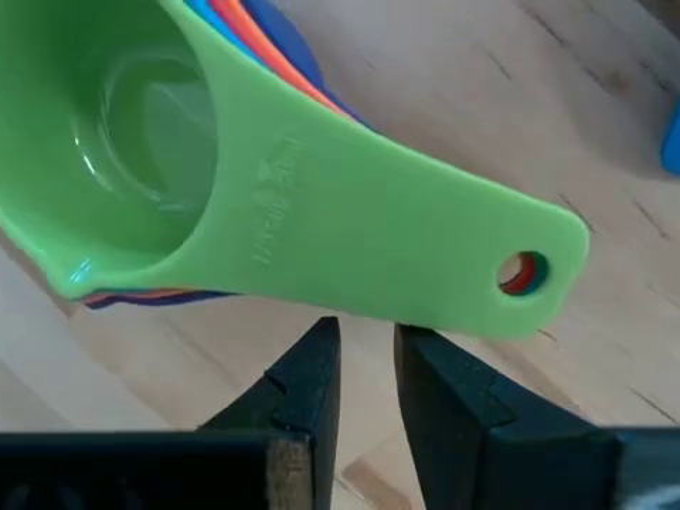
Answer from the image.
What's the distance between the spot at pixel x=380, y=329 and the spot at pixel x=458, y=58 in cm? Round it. 9
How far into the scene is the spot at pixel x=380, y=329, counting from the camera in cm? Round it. 16
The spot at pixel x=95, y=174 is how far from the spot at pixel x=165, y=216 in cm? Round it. 2
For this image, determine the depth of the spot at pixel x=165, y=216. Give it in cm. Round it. 12
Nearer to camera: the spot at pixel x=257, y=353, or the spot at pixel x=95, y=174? spot at pixel x=95, y=174
